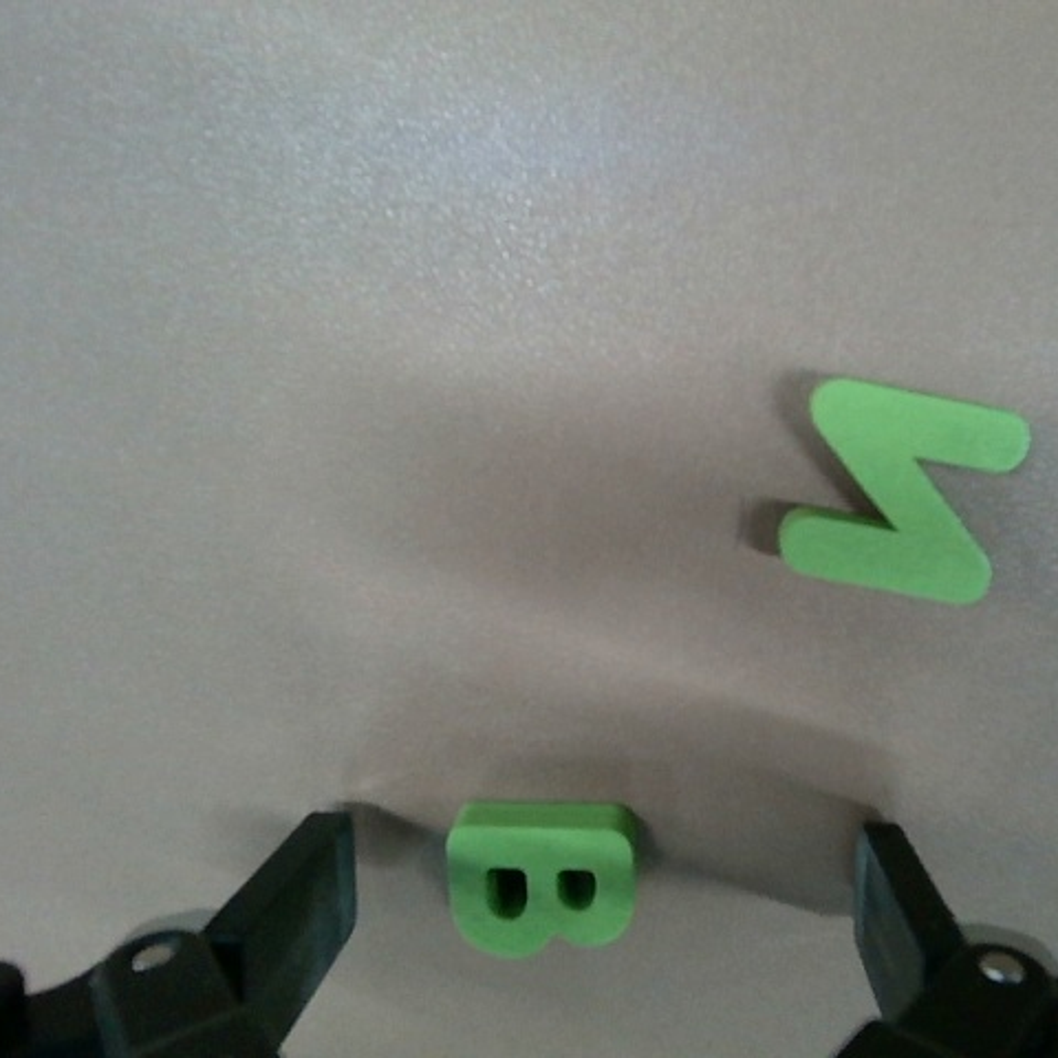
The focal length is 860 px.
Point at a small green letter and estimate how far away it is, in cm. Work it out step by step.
Pixel: (536, 871)
Edge pixels: (448, 880), (633, 880)
Size in the image = 633 − 448 = 185 px
Actual size ≈ 3.1 cm
Depth = focal length × actual size / size in the image = 860 × 3.1 / 185 = 14.4 cm
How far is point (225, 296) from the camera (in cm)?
13.0
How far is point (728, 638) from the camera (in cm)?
13.9
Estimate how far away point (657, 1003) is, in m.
0.155
